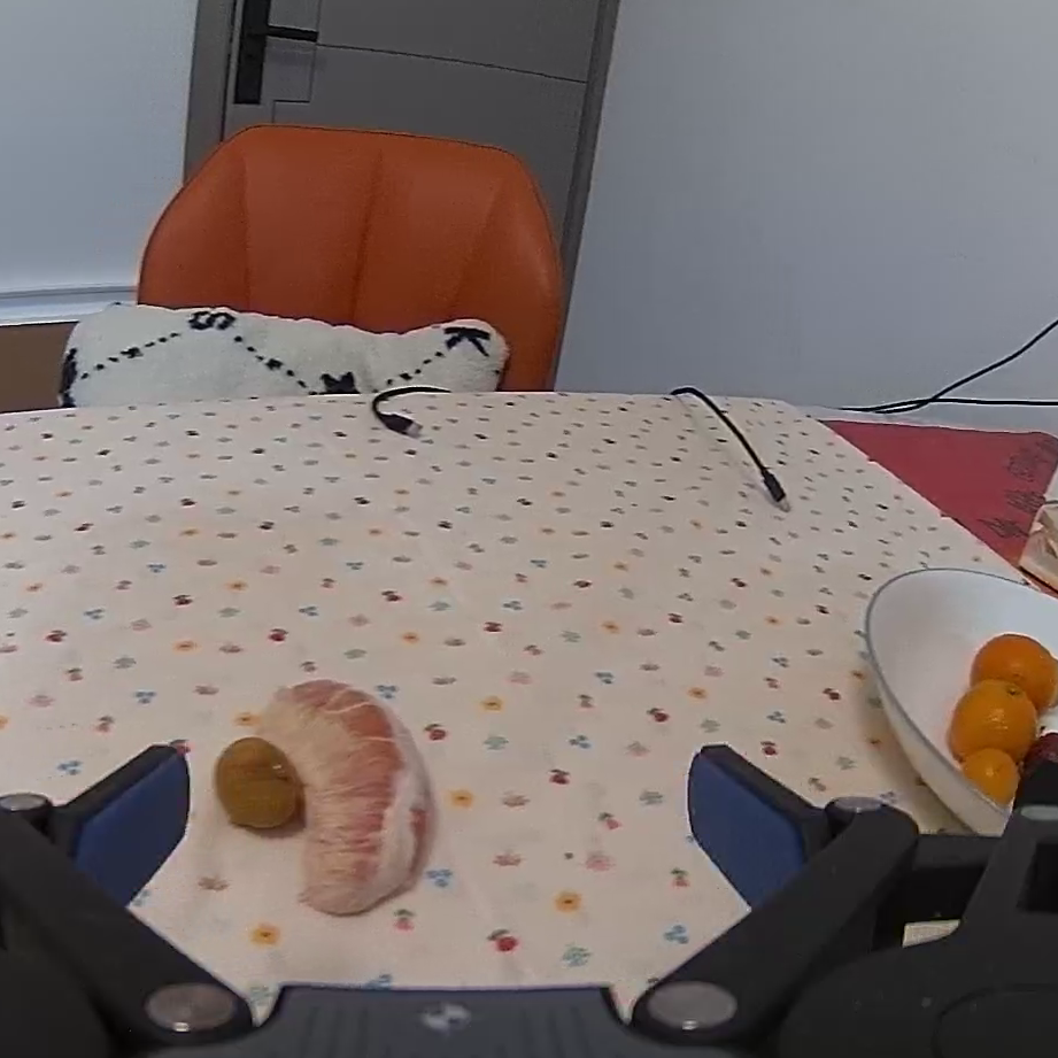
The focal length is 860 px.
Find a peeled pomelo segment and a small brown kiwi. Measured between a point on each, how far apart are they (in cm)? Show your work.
Peeled pomelo segment: at (360, 769), depth ≈ 25.5 cm
Small brown kiwi: at (257, 789), depth ≈ 24.2 cm
Gap in the image plane ≈ 2.9 cm
Depth gap = 25.5 - 24.2 = 1.3 cm
Total distance = √(gap in the image plane² + depth gap²) = √(2.9² + 1.3²) = 3.2 cm
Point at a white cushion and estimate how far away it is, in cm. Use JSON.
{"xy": [130, 354], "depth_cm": 83.2}
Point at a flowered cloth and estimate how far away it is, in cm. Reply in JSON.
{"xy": [577, 592], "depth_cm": 38.8}
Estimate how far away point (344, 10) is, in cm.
143.8
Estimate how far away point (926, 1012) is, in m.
0.053
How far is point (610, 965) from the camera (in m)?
0.221
